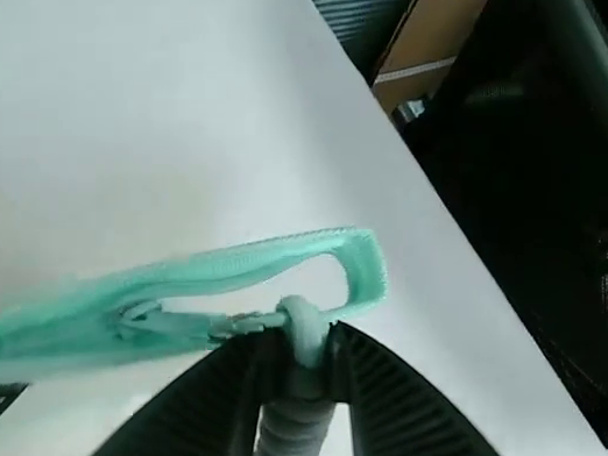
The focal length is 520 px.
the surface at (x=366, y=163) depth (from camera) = 474 mm.
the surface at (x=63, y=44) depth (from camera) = 406 mm.
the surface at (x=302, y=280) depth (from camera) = 398 mm.
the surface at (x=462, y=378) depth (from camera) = 417 mm.
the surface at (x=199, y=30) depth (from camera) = 463 mm.
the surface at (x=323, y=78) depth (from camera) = 496 mm.
